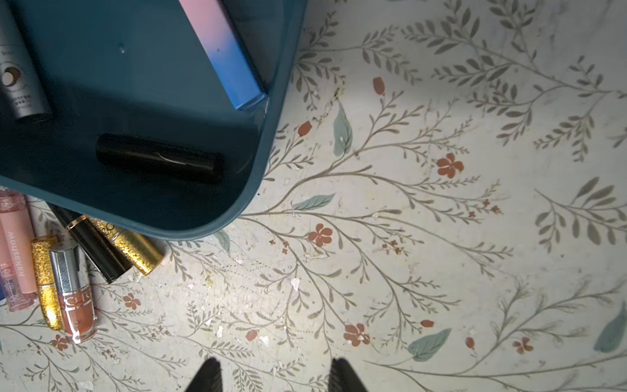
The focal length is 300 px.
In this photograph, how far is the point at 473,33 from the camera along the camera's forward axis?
18.4 cm

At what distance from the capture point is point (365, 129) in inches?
7.69

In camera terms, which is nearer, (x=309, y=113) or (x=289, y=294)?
(x=309, y=113)

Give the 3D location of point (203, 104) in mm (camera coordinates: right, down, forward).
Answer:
(-73, -56, 189)

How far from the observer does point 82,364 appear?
0.785 feet

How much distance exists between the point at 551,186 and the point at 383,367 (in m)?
0.16

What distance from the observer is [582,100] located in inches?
7.43

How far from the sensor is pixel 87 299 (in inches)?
8.45

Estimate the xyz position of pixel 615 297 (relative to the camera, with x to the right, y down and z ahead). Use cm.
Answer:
(18.7, 6.0, 20.9)

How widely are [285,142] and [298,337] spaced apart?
0.450ft

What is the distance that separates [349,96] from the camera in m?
0.19

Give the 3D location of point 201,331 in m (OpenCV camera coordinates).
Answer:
(-0.091, 0.102, 0.227)

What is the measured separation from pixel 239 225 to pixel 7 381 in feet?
0.93

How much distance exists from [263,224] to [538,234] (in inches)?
6.94

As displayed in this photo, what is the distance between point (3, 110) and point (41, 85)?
0.121 ft

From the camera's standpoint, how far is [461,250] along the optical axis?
0.679 feet

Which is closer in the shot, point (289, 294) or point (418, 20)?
point (418, 20)

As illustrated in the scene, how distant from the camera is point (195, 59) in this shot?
18.4cm

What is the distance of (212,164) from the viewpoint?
0.18 m

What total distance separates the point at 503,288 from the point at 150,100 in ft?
0.86
